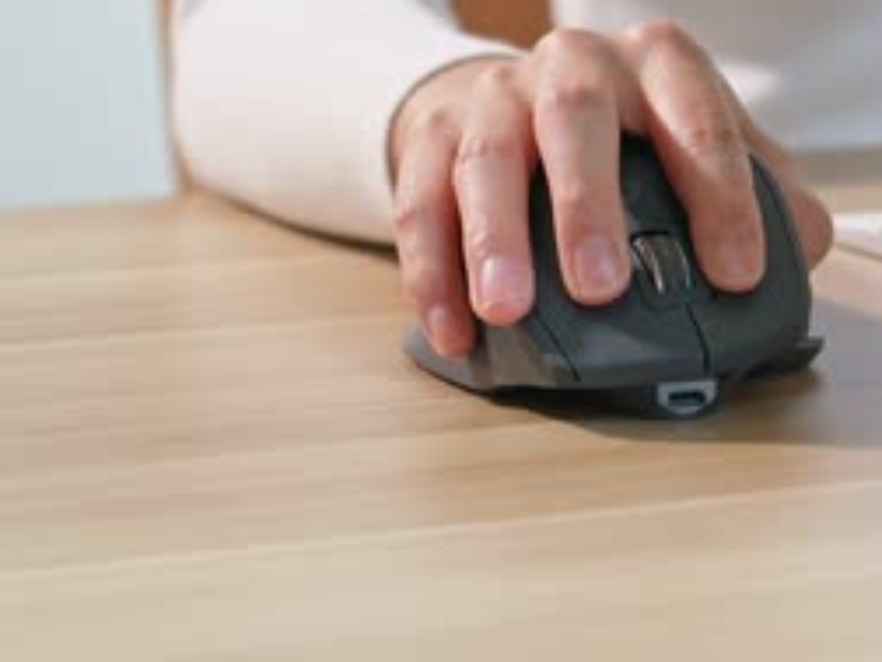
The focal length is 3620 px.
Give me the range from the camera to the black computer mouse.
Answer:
Around 30.5 inches.
